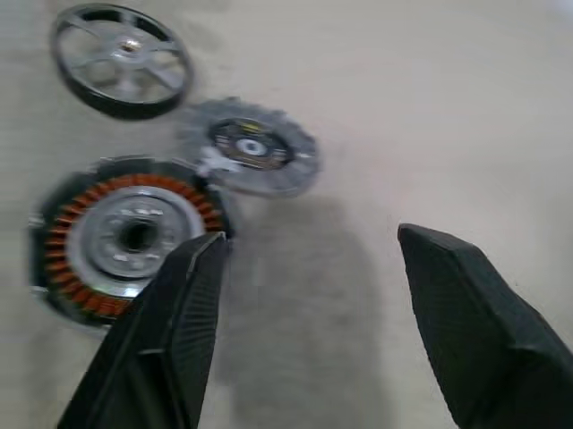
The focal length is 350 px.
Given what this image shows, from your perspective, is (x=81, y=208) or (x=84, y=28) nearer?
(x=81, y=208)

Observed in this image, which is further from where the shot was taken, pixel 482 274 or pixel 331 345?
pixel 331 345

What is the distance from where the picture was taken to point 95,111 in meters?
0.22

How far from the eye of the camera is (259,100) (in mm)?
257

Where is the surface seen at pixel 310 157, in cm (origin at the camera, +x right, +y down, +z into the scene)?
(1.8, -3.8, 23.7)

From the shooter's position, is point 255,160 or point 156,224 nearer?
point 156,224

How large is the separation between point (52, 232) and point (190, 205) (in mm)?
64

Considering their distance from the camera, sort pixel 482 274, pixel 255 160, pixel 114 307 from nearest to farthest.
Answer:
pixel 482 274 < pixel 114 307 < pixel 255 160

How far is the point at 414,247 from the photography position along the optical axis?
93 millimetres

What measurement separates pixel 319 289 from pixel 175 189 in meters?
0.09

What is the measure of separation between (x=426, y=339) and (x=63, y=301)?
0.15 meters

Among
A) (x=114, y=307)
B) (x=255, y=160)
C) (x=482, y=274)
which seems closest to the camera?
(x=482, y=274)

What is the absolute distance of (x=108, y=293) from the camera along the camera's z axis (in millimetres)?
159

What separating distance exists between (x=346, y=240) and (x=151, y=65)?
181mm

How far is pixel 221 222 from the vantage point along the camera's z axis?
19.0 centimetres

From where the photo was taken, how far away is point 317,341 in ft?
0.58

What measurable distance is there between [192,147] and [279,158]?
56 mm

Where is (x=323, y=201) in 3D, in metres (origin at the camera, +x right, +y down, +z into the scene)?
(0.026, -0.008, 0.223)

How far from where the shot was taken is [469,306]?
66 millimetres

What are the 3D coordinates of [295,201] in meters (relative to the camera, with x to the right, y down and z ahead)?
(0.008, -0.008, 0.218)

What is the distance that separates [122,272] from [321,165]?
0.14 m

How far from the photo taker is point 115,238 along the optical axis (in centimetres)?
16.7

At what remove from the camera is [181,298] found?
66mm
